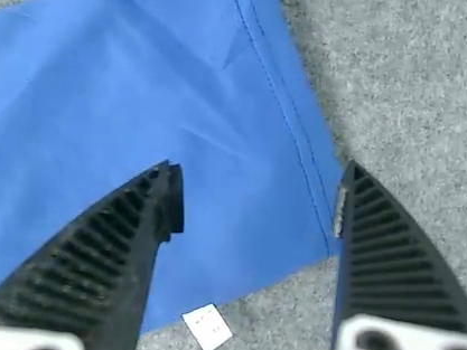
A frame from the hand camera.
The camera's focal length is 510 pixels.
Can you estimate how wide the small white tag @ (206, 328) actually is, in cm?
About 1.5 centimeters.

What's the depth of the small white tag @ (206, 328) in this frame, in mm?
About 220 millimeters.

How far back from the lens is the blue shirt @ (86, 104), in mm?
About 214 millimeters.

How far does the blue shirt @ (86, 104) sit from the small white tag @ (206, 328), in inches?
About 4.3 inches.

